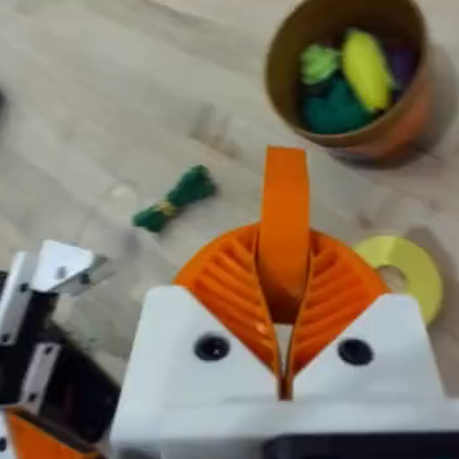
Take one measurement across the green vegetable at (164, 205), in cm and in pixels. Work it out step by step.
Physical size: about 10.2 cm
Edges: (135, 226), (210, 175)
Size in the image = sqrt((210 - 135)^2 + (226 - 175)^2) = 91 px
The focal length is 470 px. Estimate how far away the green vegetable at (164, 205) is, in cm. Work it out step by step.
Depth = focal length * physical size / size in the image = 470 * 10.2 / 91 = 52.7 cm
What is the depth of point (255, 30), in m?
0.559
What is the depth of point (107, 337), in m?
0.548
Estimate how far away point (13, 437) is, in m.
0.339
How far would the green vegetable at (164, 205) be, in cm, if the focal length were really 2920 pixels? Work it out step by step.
Depth = focal length * physical size / size in the image = 2920 * 10.2 / 91 = 327.3 cm
